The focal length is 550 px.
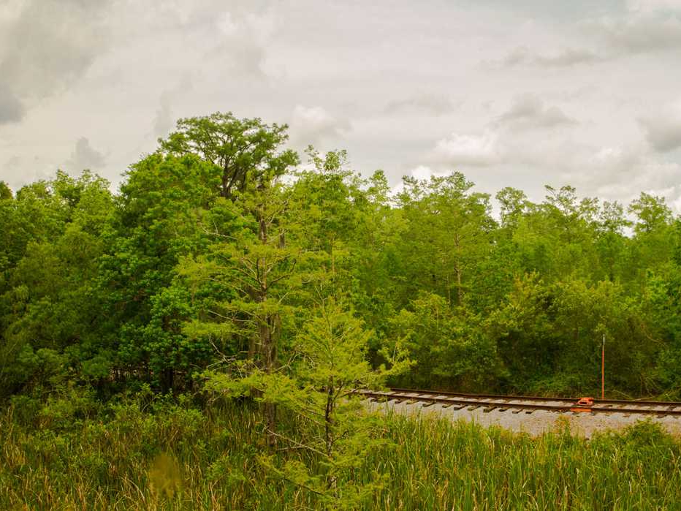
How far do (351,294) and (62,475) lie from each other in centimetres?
1393

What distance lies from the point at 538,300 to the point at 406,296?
7.65m

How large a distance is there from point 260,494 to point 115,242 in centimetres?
1390

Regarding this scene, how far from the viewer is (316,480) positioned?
344 inches

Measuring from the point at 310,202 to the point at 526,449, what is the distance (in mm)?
16906

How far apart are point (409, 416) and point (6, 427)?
39.2 feet

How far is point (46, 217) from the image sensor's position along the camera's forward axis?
26.0 meters

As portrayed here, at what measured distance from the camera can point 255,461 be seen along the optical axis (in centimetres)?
1211

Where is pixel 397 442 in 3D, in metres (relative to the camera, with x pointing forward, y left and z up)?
(12.35, -1.27, -4.20)

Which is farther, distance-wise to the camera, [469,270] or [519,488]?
[469,270]

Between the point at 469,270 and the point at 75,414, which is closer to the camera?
the point at 75,414

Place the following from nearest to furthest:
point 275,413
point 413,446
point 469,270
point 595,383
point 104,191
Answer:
point 413,446 < point 275,413 < point 595,383 < point 469,270 < point 104,191

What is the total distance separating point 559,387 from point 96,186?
109ft

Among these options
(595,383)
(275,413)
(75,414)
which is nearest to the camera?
(275,413)

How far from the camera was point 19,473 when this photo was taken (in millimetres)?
13028

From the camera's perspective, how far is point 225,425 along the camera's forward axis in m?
15.3

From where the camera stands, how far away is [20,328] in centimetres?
1922

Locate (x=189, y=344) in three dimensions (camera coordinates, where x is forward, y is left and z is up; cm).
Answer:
(1833, 502, -296)

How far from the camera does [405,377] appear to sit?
83.4 ft

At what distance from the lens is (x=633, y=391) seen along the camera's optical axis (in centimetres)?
2237

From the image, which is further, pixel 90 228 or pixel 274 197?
pixel 90 228

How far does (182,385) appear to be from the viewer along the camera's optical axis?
70.8ft

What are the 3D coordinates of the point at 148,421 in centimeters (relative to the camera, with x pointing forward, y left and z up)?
(1487, 517, -447)
